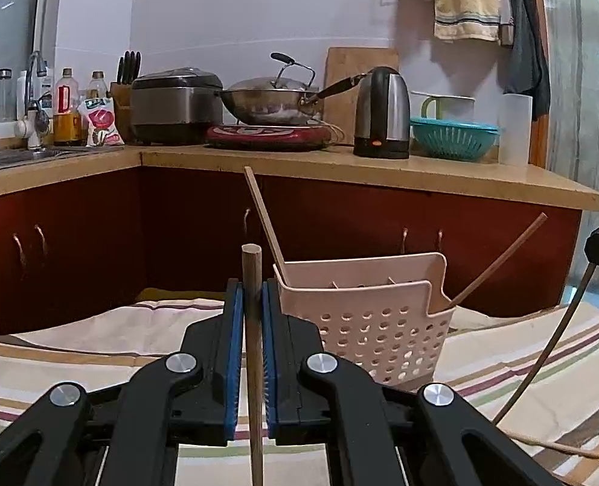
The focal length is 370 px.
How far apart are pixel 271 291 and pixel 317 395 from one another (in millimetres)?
44

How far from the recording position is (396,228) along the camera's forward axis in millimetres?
768

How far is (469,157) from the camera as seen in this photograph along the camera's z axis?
3.188 ft

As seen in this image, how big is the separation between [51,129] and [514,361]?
4.497 ft

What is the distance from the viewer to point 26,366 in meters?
0.339

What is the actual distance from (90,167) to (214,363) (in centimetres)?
82.0

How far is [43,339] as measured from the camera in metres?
0.414

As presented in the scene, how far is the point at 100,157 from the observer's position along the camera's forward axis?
0.770 m

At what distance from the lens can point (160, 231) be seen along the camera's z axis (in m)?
0.966

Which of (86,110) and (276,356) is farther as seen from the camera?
(86,110)

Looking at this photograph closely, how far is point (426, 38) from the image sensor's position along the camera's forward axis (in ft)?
3.616

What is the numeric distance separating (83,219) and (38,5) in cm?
107.9

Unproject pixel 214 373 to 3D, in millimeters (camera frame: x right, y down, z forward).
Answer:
(-19, 31, 83)

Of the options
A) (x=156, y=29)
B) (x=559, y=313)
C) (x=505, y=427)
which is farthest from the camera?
(x=156, y=29)

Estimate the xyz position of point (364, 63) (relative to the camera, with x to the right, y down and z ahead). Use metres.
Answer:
(0.239, -0.612, 1.171)

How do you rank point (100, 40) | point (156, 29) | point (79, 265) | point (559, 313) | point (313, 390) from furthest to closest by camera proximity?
point (156, 29) > point (100, 40) > point (79, 265) > point (559, 313) > point (313, 390)

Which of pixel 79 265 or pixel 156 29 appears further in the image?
pixel 156 29

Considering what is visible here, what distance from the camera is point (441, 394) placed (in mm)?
75

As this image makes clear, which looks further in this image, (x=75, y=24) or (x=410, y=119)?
(x=75, y=24)

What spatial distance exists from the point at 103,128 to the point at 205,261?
1.836 ft

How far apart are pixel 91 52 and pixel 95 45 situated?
0.044m

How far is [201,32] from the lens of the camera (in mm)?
1326

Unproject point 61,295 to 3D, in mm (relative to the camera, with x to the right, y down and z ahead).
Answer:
(-523, 131, 705)
